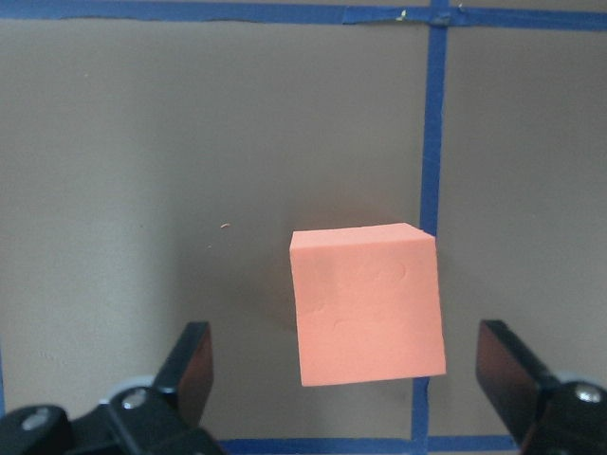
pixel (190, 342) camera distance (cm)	12.7
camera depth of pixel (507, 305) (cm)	24.7
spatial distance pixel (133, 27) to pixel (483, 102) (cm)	19.2
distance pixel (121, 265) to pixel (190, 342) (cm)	13.0
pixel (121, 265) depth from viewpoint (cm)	23.8
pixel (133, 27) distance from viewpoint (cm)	23.2
